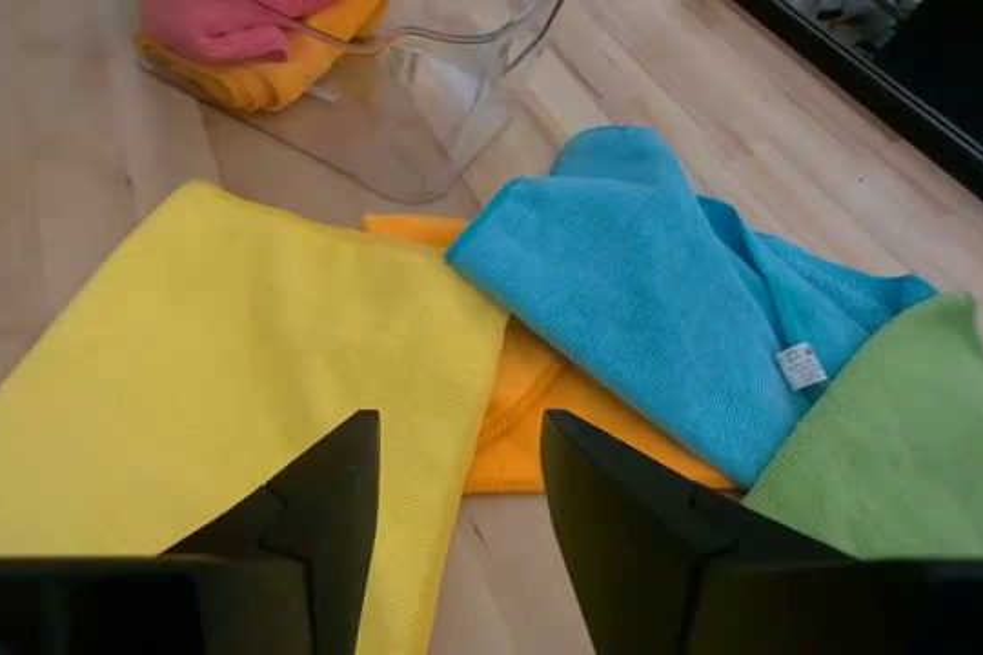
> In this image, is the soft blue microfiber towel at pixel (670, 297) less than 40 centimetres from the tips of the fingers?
Yes.
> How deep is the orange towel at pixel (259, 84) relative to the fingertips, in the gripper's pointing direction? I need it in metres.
0.280 metres in the pointing direction.
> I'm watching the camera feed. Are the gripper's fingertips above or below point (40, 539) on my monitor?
The gripper's fingertips appear above point (40, 539) in the 2D image.
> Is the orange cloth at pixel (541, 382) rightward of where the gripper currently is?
Yes.
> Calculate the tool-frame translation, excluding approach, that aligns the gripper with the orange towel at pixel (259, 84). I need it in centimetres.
To line the gripper up with the orange towel at pixel (259, 84) in its own frame, it should move 10.6 centimetres to the left and 6.9 centimetres up.
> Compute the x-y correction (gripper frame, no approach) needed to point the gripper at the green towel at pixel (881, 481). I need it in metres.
The sideways and vertical offset from the gripper's axis to the green towel at pixel (881, 481) is 0.199 metres to the right and 0.103 metres down.
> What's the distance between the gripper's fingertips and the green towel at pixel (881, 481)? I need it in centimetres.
25.9 centimetres, roughly.
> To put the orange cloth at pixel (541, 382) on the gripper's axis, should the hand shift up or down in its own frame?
For pointing at the orange cloth at pixel (541, 382), the required vertical shift in the gripper frame is down.
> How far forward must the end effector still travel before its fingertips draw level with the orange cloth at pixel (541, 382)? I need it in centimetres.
Approx. 15.4 centimetres.
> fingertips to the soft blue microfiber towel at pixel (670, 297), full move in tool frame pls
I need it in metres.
Shift 0.110 metres to the right, 0.030 metres down and 0.179 metres forward.
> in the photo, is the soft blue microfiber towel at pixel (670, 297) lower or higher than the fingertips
The soft blue microfiber towel at pixel (670, 297) is higher in the photo.
